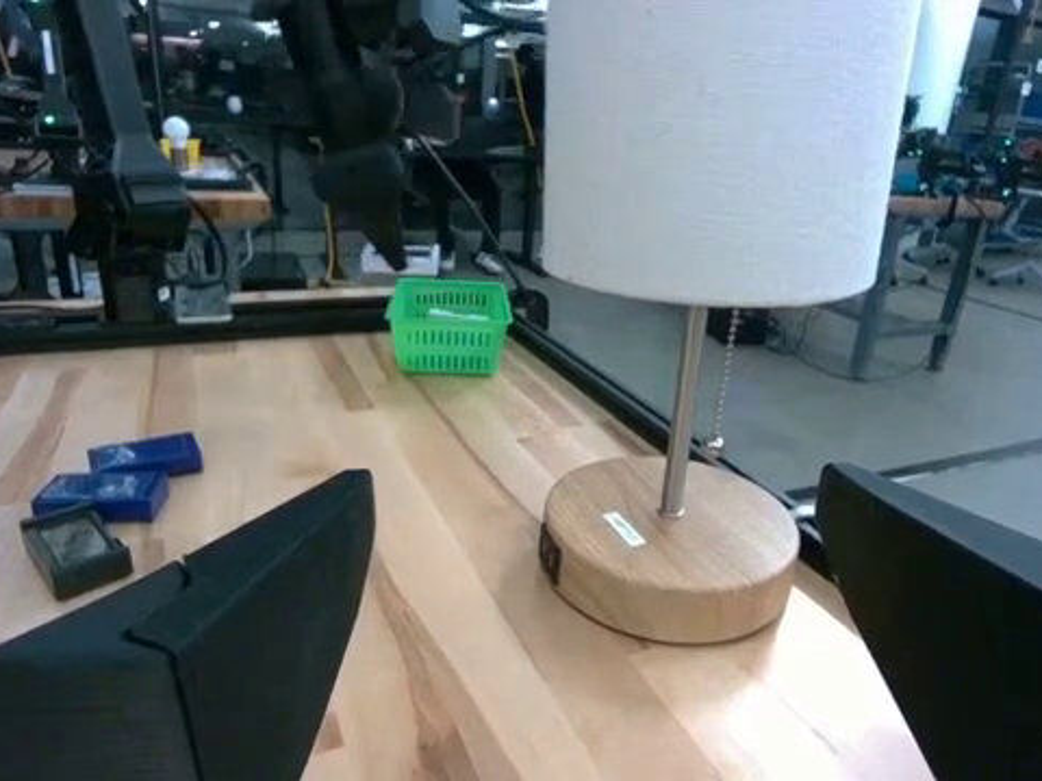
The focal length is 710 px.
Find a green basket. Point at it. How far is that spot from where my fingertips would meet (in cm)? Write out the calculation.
Where the fingertips would meet: pixel (613, 510), depth ≈ 10.9 cm
Green basket: pixel (443, 346), depth ≈ 64.3 cm
Forward = object depth − fingertip depth = 64.3 − 10.9 = 53.4 cm
Right of the fingertips ≈ -10.2 cm
Down from the fingertips ≈ -5.9 cm
Distance = √(forward² + right² + down²) = √(53.4² + (-10.2)² + (-5.9)²) = 54.7 cm
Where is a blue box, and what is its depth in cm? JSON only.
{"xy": [124, 495], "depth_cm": 40.0}
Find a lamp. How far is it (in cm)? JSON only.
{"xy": [728, 100], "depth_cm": 25.1}
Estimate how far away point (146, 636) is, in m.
0.060
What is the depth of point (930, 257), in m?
4.116
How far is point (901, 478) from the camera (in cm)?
241.7
